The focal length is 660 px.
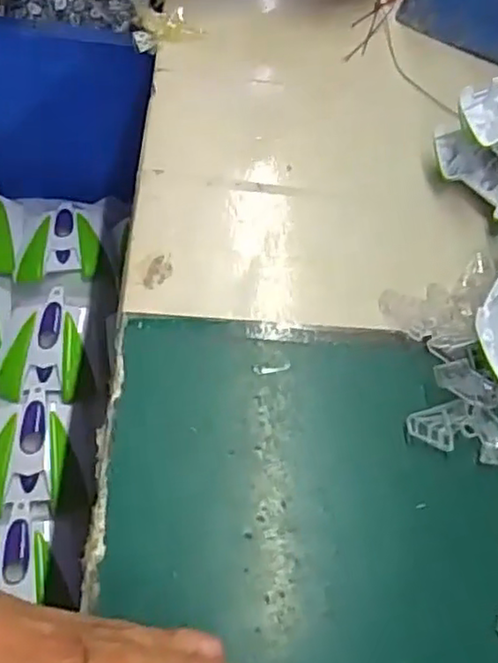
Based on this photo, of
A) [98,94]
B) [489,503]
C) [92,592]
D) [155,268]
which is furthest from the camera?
[98,94]

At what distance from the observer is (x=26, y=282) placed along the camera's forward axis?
2.215ft

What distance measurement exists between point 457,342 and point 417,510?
0.101 metres

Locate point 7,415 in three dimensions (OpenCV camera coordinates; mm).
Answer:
(-208, 70, 601)

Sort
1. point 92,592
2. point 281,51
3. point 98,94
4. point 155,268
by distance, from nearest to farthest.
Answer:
point 92,592 < point 155,268 < point 281,51 < point 98,94

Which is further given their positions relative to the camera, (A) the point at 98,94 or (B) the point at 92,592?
(A) the point at 98,94

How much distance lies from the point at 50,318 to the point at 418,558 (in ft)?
1.391

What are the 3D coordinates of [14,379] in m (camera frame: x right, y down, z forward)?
(-0.214, 0.041, 0.632)

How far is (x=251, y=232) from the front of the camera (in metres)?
0.422

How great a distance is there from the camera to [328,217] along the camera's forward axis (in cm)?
43.3

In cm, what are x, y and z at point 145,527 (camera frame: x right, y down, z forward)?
(-4.9, 9.3, 33.7)

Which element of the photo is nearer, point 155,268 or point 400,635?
point 400,635

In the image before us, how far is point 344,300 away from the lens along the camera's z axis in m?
0.407

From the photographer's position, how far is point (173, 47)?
0.500 meters

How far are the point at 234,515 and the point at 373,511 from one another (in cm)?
7.2

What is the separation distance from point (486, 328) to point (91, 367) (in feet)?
1.261

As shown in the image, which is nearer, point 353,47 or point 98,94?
point 353,47

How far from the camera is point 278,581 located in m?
0.331

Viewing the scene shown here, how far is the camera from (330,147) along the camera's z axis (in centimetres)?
47.4

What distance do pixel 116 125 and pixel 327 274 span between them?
13.04 inches

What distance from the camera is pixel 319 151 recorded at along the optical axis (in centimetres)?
46.8

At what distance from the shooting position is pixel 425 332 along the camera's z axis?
0.398 meters

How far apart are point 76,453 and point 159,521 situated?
0.888 ft
